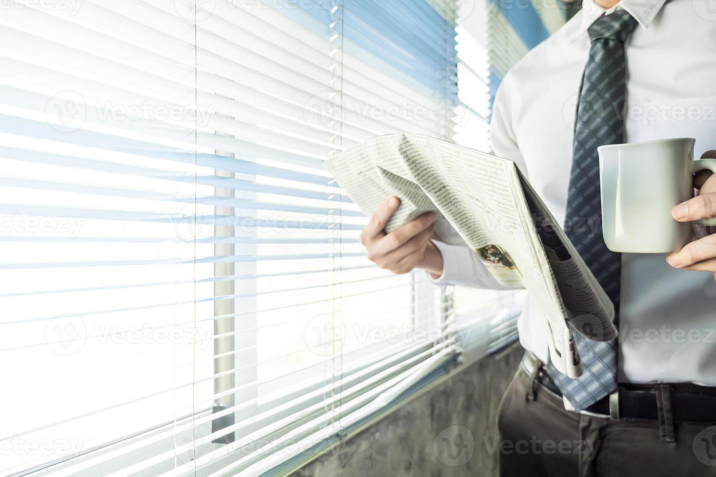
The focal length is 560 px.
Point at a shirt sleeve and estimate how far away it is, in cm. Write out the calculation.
Position in the image: (464, 255)
Edge pixels: (460, 285), (509, 75)
Size in the image = √((509 − 460)² + (285 − 75)²) = 216 px
Real size ≈ 29.5 cm
Depth = focal length × real size ÷ size in the image = 560 × 29.5 ÷ 216 = 76.5 cm
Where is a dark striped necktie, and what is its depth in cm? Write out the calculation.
Position in the image: (587, 195)
Edge pixels: (584, 407), (604, 15)
Size in the image = √((604 − 584)² + (407 − 15)²) = 393 px
Real size ≈ 43.2 cm
Depth = focal length × real size ÷ size in the image = 560 × 43.2 ÷ 393 = 61.6 cm
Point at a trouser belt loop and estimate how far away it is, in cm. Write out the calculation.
Position in the image: (665, 412)
Edge pixels: (662, 384), (668, 441)
Size in the image = √((668 − 662)² + (441 − 384)²) = 57 px
Real size ≈ 6.0 cm
Depth = focal length × real size ÷ size in the image = 560 × 6.0 ÷ 57 = 58.9 cm
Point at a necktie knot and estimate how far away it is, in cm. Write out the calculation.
Position in the image: (613, 26)
Edge pixels: (589, 32), (636, 20)
Size in the image = √((636 − 589)² + (32 − 20)²) = 49 px
Real size ≈ 5.4 cm
Depth = focal length × real size ÷ size in the image = 560 × 5.4 ÷ 49 = 61.7 cm
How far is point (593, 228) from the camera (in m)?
0.606
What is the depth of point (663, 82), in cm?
60.4
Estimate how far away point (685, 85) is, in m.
0.591
